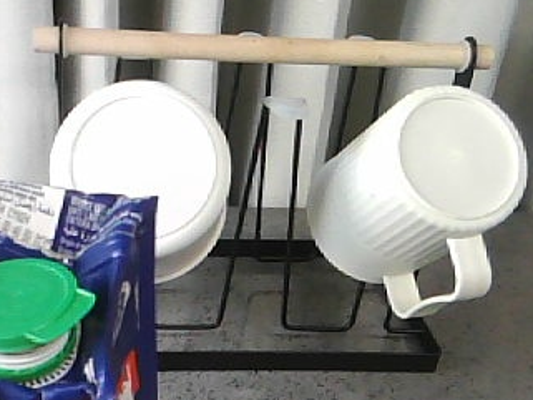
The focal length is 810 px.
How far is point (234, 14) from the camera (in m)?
0.570
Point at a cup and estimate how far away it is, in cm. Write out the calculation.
Position in the image: (410, 195)
Edge pixels: (350, 274), (517, 134)
Size in the image = √((517 - 350)² + (274 - 134)²) = 218 px
Actual size ≈ 11.2 cm
Depth = focal length · actual size / size in the image = 810 · 11.2 / 218 = 41.6 cm
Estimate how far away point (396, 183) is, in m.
0.382
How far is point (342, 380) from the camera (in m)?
0.474
